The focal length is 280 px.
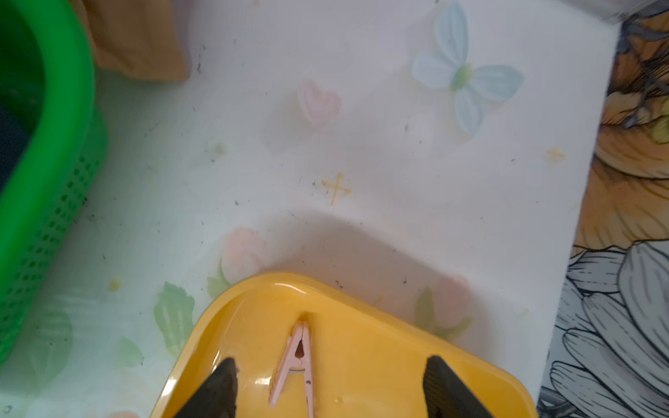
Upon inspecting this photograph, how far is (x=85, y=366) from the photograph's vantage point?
0.20 metres

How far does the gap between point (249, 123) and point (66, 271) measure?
6.22 inches

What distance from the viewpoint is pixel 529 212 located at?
0.913ft

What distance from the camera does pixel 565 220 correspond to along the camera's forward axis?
0.29 metres

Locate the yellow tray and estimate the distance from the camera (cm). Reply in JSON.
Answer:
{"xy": [394, 350], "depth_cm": 24.0}

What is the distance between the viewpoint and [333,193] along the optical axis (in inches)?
9.24

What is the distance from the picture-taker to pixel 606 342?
0.938 ft

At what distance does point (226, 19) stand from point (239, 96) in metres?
0.06

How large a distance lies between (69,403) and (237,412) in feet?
0.37

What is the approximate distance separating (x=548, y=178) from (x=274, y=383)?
1.007ft

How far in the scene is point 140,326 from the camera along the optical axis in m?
0.20

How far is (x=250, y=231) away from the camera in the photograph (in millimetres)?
220

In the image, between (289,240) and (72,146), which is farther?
(289,240)

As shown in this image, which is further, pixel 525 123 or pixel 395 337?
pixel 525 123

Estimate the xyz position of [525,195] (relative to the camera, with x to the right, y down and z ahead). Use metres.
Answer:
(0.186, -0.012, 0.277)

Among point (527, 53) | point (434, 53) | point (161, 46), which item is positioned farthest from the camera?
point (527, 53)

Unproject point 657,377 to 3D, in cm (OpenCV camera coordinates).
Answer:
(27.8, 13.5, 24.6)

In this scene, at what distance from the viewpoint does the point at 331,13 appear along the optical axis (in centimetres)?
23.4
